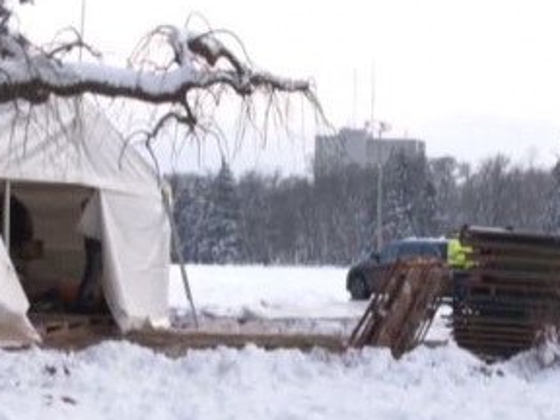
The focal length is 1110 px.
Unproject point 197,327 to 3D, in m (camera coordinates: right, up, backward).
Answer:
(-1.29, -1.86, -17.74)

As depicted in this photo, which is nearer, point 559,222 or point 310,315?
point 310,315

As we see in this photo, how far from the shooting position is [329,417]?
27.6 feet

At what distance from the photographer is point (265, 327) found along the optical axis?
18.5 metres

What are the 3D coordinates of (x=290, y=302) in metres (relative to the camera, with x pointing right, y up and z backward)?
(0.27, -2.16, -26.07)

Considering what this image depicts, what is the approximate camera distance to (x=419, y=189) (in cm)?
7830

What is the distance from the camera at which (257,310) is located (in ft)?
76.1

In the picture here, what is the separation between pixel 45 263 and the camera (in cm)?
2004

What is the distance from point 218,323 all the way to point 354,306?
22.6 ft

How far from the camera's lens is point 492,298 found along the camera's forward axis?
1231 cm

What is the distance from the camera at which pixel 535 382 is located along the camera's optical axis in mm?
10518

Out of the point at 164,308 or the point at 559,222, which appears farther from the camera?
the point at 559,222

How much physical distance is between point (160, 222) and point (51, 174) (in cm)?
264

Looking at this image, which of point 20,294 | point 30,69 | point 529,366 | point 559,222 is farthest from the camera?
point 559,222

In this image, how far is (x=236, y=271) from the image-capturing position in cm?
4749

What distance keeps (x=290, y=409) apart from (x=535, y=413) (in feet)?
6.29

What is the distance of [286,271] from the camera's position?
4877cm

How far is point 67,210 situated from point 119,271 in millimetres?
3332

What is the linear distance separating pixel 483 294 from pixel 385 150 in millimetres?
61872

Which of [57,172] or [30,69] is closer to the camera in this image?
[30,69]

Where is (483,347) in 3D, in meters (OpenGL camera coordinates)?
(2.31, -1.56, -12.48)

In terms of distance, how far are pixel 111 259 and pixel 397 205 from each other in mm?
61292

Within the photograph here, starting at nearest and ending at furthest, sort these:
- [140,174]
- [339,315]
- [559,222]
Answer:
1. [140,174]
2. [339,315]
3. [559,222]
